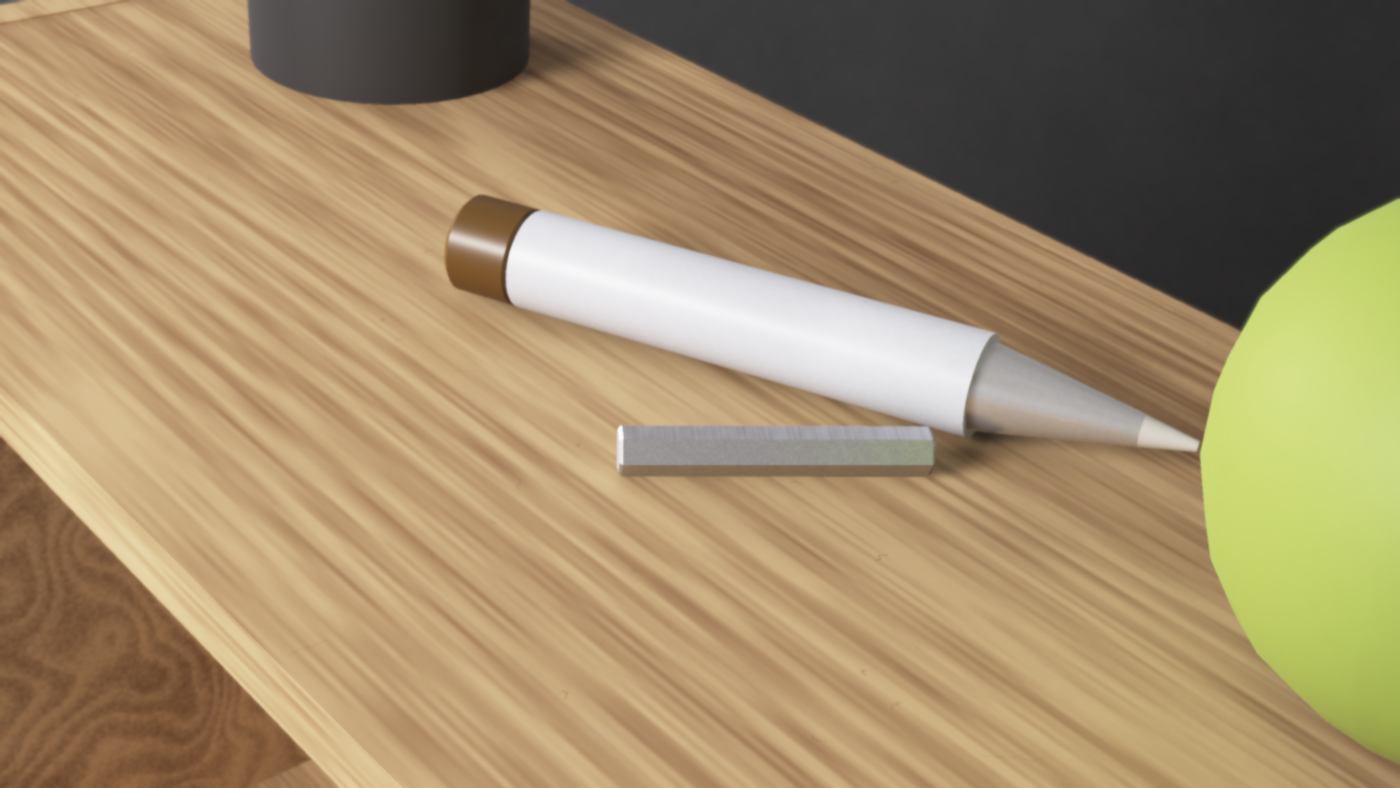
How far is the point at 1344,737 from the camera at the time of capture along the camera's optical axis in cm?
24.9

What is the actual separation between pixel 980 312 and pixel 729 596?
0.097 m

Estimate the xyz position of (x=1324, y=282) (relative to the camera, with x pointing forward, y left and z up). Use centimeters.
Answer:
(22.8, -7.2, 1.3)

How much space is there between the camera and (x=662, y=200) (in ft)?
1.228

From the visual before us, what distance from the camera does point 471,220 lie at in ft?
1.073

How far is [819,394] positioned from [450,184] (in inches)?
3.93

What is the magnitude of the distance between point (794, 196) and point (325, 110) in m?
0.098

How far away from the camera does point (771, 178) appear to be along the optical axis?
386 mm

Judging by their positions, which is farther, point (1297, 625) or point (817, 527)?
point (817, 527)

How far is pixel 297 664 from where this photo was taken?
24.9 centimetres

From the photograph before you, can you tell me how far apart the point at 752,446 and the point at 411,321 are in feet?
0.229

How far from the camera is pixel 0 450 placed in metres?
0.477

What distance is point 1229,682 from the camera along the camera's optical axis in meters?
0.257

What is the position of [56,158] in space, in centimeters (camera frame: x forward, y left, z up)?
(37.4, 12.1, 4.4)

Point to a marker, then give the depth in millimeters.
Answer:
[781,329], 306 millimeters

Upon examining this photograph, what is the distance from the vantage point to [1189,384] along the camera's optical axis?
325 mm

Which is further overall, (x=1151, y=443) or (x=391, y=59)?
(x=391, y=59)

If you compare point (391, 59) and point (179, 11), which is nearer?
point (391, 59)
